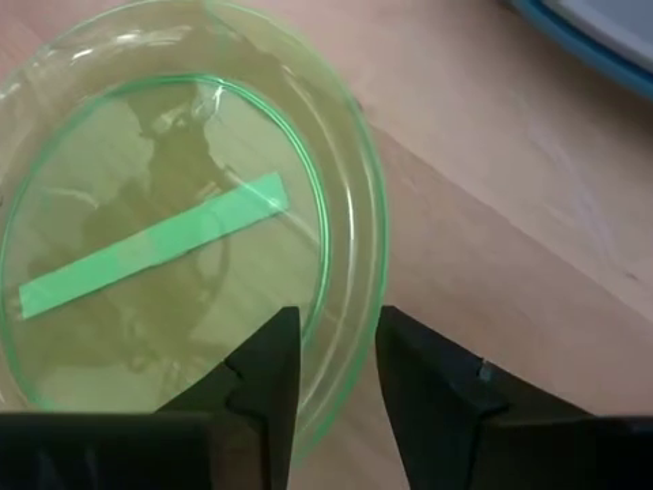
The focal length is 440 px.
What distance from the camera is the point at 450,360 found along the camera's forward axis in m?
0.08

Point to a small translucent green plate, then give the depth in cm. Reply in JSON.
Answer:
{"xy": [157, 233], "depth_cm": 13.1}

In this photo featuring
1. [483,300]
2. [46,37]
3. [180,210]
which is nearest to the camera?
[483,300]

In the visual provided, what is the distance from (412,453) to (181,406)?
4.7 centimetres

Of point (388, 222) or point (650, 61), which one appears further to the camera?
point (388, 222)

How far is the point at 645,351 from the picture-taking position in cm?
10.1

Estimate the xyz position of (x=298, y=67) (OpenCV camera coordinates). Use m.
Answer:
(-0.008, -0.052, 0.130)

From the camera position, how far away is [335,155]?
123 mm

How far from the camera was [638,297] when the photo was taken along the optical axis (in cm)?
10.3

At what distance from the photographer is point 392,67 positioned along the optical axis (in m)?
0.12

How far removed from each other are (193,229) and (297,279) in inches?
1.41

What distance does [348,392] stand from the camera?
4.45 inches

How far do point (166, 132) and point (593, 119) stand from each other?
118 millimetres

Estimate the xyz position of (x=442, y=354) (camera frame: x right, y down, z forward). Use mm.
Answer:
(20, 19, 79)

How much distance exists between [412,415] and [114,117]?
5.05 inches

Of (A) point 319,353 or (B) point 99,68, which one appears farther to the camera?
(B) point 99,68

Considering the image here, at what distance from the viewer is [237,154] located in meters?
0.13

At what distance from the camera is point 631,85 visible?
3.87 inches
